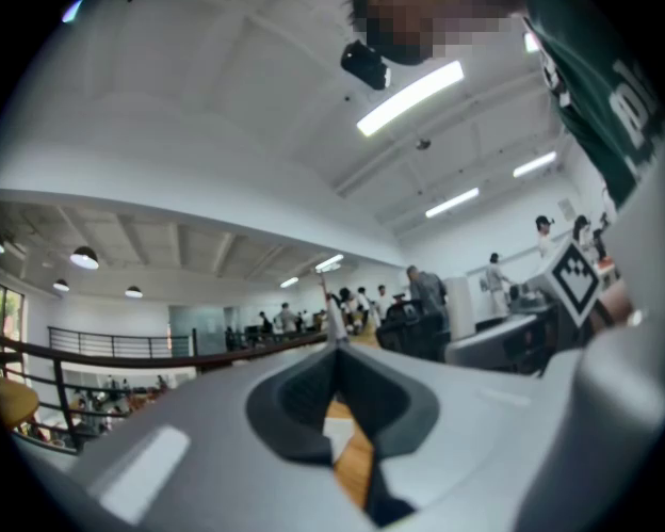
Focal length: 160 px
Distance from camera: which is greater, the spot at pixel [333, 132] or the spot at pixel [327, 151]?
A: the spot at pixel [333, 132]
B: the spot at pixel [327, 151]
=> B
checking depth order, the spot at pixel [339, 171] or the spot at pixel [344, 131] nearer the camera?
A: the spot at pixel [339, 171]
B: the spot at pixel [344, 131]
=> B
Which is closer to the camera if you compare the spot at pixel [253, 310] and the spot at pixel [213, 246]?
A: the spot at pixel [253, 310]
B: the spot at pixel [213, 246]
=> B
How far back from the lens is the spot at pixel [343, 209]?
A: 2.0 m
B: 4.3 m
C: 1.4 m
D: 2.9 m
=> D
